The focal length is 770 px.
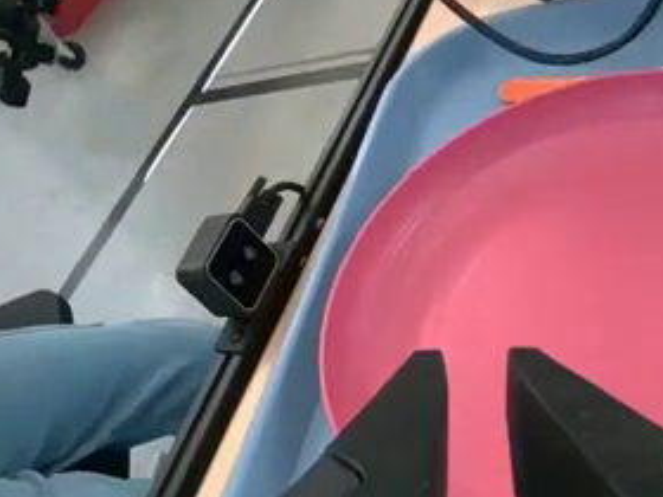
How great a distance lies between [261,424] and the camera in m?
0.368

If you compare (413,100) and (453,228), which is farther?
(413,100)

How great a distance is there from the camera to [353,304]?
1.239ft

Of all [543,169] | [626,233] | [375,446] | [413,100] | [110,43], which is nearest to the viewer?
[375,446]

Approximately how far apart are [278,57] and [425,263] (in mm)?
2354

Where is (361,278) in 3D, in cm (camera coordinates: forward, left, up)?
(38.4, -1.6, -1.5)

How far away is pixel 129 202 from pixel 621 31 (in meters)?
2.214

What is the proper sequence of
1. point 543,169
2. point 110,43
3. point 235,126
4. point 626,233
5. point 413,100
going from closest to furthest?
point 626,233, point 543,169, point 413,100, point 235,126, point 110,43

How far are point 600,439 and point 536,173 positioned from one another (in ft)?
1.134

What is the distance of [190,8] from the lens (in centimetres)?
334.3

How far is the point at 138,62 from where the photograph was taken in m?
3.255

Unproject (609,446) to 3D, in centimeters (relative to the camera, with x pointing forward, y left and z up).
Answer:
(7.1, -2.7, -1.9)

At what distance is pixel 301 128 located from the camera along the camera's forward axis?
2276 millimetres

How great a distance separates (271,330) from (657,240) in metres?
0.221

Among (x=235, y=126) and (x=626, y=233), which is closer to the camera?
(x=626, y=233)

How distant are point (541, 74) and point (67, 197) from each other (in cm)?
251.3

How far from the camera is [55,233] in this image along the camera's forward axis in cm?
264.2

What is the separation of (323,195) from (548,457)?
16.60 inches

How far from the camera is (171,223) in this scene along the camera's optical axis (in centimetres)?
230.7

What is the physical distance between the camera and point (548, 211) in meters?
0.384

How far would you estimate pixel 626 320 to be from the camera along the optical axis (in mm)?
321

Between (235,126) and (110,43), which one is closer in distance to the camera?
(235,126)

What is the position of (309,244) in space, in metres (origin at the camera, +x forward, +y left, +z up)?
(0.476, 0.012, 0.002)
